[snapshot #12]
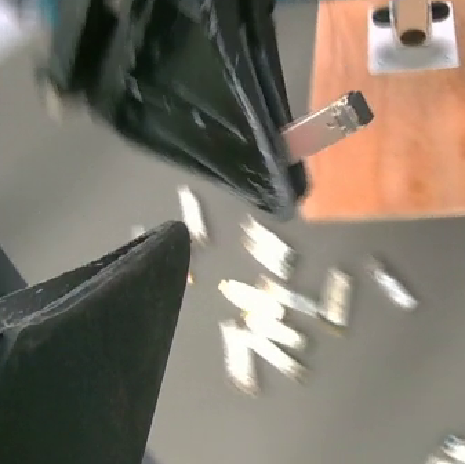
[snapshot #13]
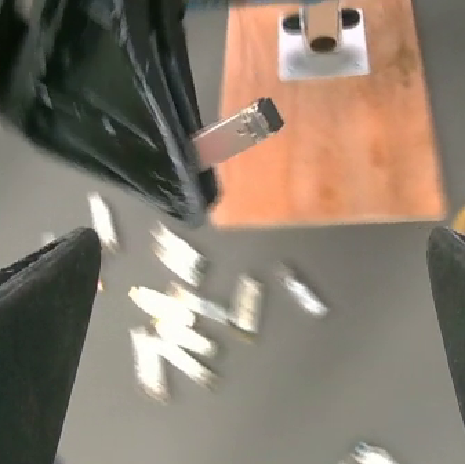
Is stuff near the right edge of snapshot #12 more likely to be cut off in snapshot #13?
No.
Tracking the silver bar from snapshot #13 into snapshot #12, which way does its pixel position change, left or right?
Right.
